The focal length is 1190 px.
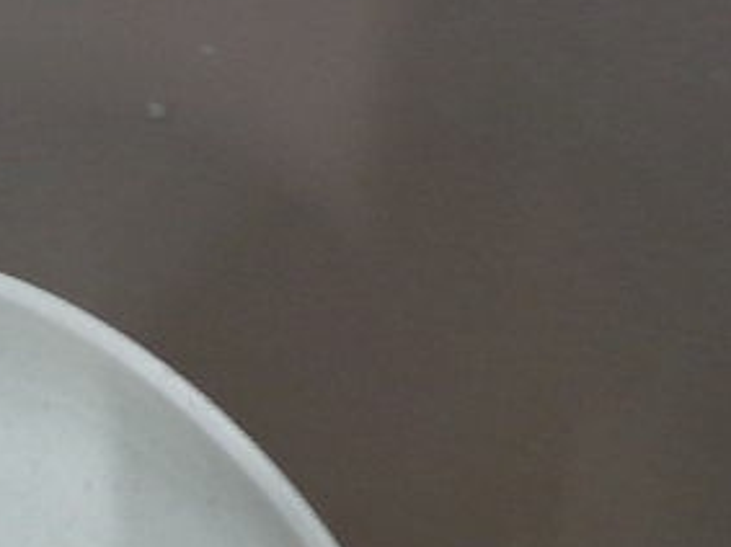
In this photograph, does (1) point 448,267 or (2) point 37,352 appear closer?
(2) point 37,352

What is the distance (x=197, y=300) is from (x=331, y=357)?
0.098ft

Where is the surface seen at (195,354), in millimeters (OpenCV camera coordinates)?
(-33, 16, 231)

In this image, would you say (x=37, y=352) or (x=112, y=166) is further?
(x=112, y=166)

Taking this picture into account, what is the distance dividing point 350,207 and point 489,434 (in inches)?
1.91

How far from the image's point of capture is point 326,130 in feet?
0.726

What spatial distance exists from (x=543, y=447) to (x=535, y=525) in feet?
0.045

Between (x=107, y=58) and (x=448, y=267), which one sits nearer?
(x=448, y=267)

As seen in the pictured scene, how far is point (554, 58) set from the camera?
8.11 inches

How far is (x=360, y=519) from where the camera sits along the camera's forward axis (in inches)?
8.63

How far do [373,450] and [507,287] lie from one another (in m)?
0.039

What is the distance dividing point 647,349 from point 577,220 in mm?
25

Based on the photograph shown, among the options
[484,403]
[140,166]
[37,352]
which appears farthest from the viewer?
[140,166]

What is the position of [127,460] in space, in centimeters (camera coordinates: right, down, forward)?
(-3.7, 2.9, 18.7)

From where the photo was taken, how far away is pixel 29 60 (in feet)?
0.803

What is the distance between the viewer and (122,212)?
0.778 ft

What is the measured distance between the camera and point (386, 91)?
8.55 inches

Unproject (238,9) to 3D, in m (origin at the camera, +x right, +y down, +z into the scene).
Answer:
(-0.024, -0.049, 0.228)

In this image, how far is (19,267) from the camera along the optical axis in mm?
246

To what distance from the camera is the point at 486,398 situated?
210mm

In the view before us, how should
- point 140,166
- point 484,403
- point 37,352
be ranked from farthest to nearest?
1. point 140,166
2. point 484,403
3. point 37,352

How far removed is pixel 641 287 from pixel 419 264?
0.040 m

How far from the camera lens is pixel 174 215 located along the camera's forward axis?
23.3cm
